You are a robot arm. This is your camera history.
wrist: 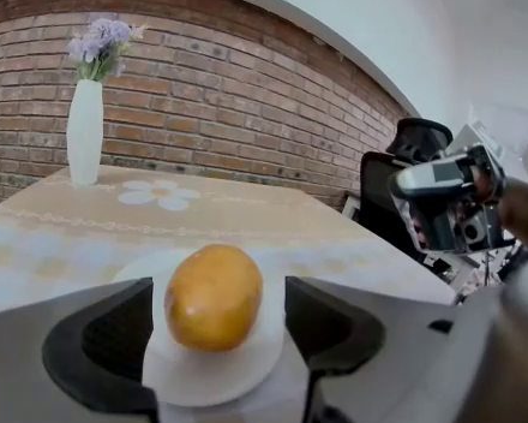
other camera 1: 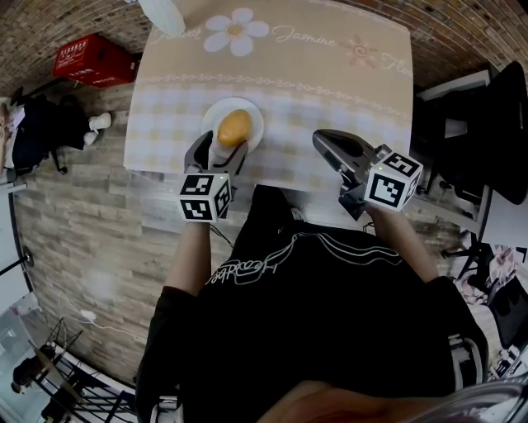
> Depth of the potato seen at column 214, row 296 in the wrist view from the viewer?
9.9 cm
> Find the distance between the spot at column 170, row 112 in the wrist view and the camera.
52.8 cm
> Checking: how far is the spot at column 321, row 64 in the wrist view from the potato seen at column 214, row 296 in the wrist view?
101.2 cm
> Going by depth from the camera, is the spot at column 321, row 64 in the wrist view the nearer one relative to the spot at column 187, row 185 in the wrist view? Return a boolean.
false
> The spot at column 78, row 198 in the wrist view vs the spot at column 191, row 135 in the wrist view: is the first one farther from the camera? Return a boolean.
false
